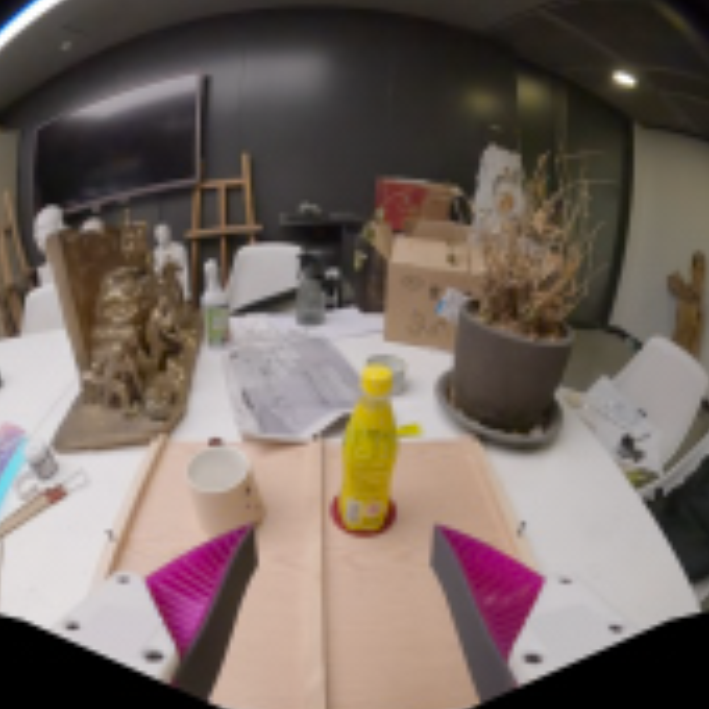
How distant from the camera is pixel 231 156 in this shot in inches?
84.61

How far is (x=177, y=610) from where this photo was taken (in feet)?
0.259

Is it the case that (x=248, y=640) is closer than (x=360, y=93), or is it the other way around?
(x=248, y=640)

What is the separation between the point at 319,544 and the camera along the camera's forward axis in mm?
405

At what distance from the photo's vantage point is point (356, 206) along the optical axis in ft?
8.062

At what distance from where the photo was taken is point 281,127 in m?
2.116

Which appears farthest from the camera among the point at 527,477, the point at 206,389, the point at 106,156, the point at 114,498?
the point at 106,156

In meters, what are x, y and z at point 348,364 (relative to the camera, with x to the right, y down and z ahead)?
(-0.014, 0.023, 0.827)

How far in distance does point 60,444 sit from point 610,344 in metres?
4.334

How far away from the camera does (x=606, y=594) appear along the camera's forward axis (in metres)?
0.322

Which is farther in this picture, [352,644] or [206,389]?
[206,389]

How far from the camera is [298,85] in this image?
1.988 meters

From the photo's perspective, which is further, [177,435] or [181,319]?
[181,319]

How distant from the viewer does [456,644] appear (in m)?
0.292

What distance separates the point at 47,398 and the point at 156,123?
2161mm

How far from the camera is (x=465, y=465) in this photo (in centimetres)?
56.8

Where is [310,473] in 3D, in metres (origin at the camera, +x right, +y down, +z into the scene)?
(-0.065, 0.174, 0.516)

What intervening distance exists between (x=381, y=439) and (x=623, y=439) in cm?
108.6

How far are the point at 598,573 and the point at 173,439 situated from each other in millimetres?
732

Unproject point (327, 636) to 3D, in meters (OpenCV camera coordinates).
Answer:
(-0.028, 0.298, 0.304)

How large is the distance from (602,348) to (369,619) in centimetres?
378.9

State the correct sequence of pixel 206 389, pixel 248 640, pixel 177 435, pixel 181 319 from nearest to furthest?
1. pixel 248 640
2. pixel 177 435
3. pixel 206 389
4. pixel 181 319

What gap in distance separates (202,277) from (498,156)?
2193 millimetres
